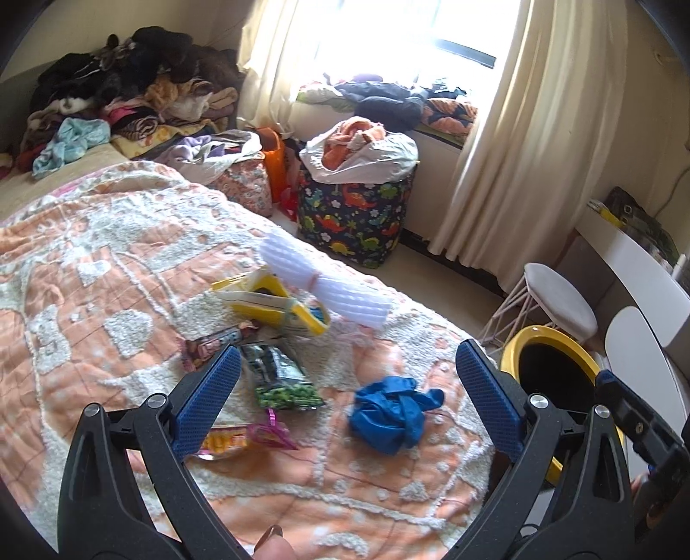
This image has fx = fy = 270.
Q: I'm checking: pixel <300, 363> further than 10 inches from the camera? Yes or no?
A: No.
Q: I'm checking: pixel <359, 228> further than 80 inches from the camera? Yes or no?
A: No.
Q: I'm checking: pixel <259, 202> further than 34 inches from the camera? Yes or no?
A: Yes.
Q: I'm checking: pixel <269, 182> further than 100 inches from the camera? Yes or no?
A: No.
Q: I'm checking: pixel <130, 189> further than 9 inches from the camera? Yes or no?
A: Yes.
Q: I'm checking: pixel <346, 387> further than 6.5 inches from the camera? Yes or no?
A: Yes.
